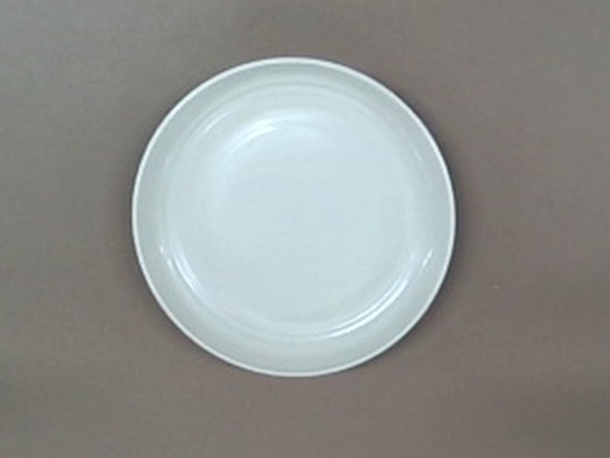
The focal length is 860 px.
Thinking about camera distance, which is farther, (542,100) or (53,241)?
(53,241)

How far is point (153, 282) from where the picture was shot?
1.782 feet

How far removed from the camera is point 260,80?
526 millimetres

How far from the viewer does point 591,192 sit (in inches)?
20.94

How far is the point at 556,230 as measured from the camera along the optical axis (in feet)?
1.762

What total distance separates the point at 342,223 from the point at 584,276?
161 mm

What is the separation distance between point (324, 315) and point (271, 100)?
141 mm

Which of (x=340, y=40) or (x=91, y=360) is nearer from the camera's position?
(x=340, y=40)

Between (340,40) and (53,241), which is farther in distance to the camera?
(53,241)

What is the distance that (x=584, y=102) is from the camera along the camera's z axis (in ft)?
1.720

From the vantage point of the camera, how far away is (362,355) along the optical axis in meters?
0.539

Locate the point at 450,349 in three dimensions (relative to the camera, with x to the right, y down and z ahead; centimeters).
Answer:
(9.6, 7.9, 55.4)

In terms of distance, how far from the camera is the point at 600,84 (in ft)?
1.712

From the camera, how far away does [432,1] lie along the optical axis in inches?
20.65

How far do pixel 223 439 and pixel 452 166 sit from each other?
0.238 metres

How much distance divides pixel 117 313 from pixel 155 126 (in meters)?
0.126

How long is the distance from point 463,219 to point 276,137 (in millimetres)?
129

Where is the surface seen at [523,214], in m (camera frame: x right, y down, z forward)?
(0.140, -0.009, 0.538)

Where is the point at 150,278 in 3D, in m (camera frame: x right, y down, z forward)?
(-0.096, 0.031, 0.543)

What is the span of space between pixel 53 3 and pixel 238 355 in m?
0.248

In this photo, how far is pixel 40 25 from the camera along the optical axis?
549mm
